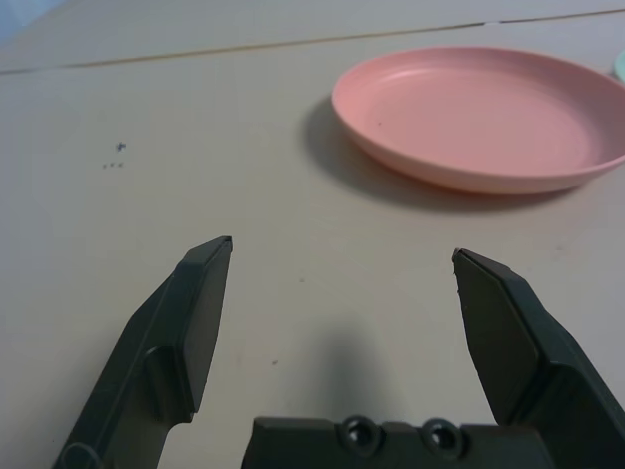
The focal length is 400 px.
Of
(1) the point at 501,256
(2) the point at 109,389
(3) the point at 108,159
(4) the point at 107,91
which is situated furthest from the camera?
(4) the point at 107,91

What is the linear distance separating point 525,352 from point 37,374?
0.180 metres

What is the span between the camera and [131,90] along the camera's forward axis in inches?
14.08

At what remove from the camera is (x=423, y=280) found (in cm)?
18.4

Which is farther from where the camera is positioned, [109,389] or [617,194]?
[617,194]

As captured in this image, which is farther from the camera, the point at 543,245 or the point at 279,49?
the point at 279,49

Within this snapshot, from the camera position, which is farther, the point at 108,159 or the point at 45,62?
the point at 45,62

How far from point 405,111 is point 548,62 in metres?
0.120

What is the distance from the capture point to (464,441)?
6.0 cm

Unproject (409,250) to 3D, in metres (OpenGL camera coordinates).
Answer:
(0.048, -0.008, -0.197)

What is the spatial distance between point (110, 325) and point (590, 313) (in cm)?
20.8

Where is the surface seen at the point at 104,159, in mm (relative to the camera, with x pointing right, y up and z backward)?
(-145, 52, -273)

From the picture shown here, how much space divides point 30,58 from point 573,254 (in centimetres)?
55.2

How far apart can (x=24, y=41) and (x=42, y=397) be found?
529 millimetres

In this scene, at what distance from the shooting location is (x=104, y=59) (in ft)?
1.391

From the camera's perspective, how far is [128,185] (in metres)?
0.248

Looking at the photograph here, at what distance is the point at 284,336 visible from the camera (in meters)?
0.166

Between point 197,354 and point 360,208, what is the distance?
0.147m

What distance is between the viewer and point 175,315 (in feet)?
0.280

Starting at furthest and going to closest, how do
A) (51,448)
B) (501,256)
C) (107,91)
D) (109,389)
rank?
1. (107,91)
2. (501,256)
3. (51,448)
4. (109,389)

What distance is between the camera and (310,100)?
1.061 feet

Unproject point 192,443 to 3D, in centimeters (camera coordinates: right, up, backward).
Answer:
(-4.3, -7.4, -13.8)

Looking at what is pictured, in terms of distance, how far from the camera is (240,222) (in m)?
0.218
